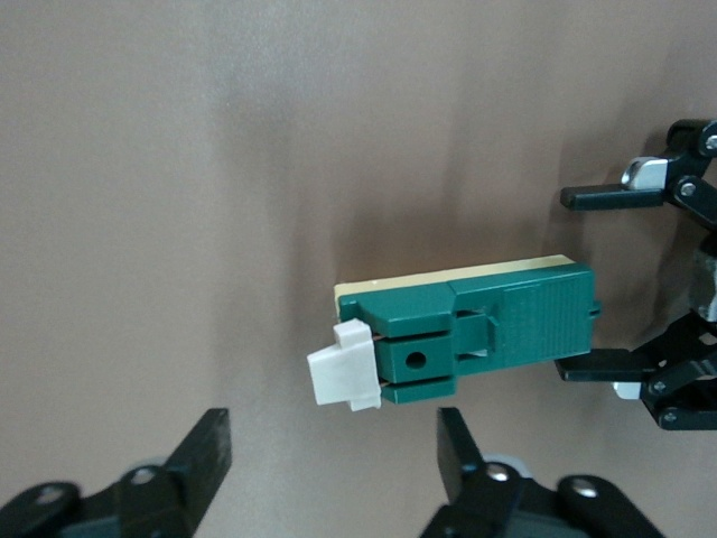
The depth at the surface at x=566, y=462 is 26 cm.
The surface at x=96, y=140 sits 19 cm from the camera.
The camera is separated from the surface at x=136, y=442 by 23 cm.
In the real scene, the surface at x=484, y=464 and the surface at x=359, y=363 are separated by 7 cm, point to point.
